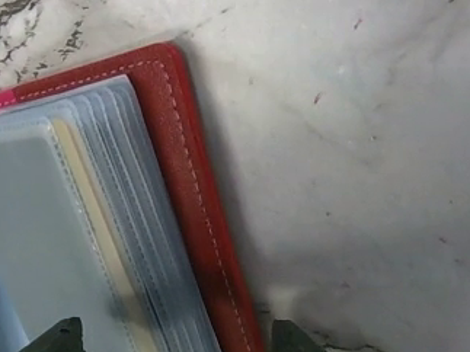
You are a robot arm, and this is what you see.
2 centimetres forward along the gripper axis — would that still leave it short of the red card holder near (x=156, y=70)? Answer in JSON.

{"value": true}

